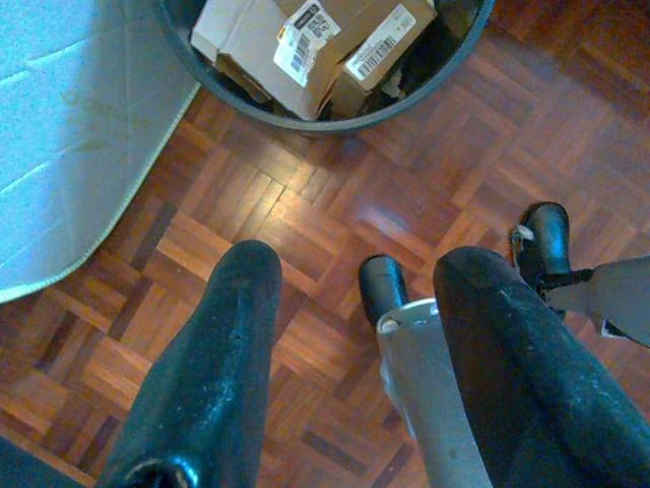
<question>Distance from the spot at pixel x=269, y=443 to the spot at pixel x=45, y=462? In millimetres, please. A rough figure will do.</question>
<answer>386 millimeters or so.</answer>
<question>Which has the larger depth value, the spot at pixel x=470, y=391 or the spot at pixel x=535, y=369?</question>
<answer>It would be the spot at pixel x=470, y=391.</answer>
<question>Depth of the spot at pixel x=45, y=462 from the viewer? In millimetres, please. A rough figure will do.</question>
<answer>703 millimeters from the camera.</answer>
